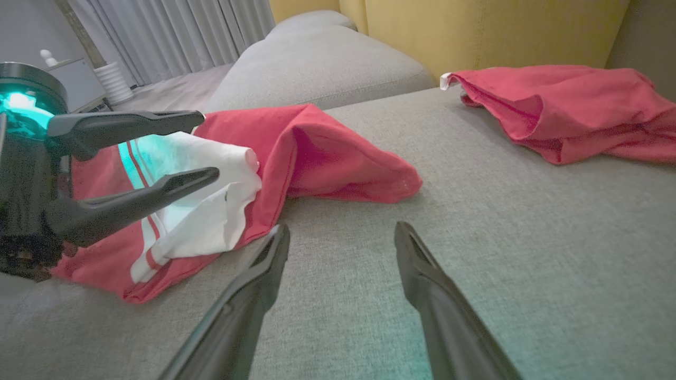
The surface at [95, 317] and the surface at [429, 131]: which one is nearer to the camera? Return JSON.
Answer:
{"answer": "surface at [95, 317]"}
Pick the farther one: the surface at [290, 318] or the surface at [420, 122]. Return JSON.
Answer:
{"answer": "surface at [420, 122]"}
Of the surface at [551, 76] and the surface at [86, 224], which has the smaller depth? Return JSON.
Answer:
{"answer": "surface at [86, 224]"}
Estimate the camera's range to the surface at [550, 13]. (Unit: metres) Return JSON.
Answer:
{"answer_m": 0.415}
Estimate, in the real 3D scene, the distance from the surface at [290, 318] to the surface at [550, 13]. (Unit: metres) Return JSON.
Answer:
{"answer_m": 0.612}
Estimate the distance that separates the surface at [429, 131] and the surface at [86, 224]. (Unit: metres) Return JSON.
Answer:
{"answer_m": 0.254}
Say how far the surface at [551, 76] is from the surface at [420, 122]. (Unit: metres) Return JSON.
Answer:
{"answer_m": 0.115}
